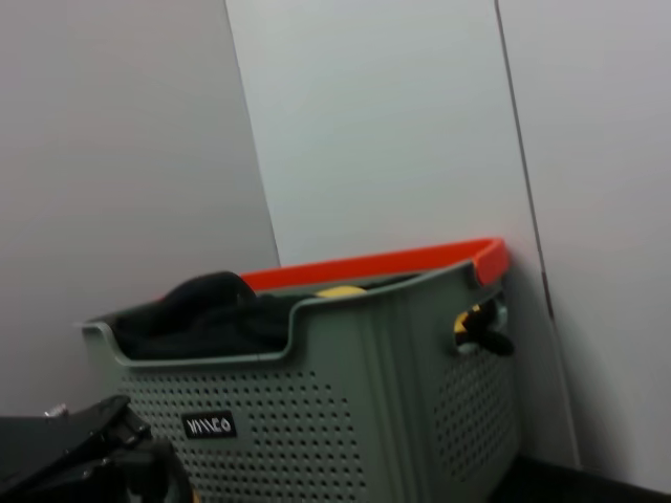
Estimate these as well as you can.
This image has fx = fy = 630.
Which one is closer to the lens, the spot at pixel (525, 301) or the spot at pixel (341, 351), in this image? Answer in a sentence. The nearer one is the spot at pixel (341, 351).
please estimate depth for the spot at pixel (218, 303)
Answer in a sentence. The camera is 58.5 centimetres from the spot at pixel (218, 303).
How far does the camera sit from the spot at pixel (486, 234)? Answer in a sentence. I'd say 61.6 centimetres.
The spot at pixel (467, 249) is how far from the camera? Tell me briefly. 61.4 centimetres or so.
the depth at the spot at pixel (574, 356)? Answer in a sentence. The depth is 57.4 centimetres.
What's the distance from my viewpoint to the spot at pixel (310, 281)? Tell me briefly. Roughly 72.0 centimetres.
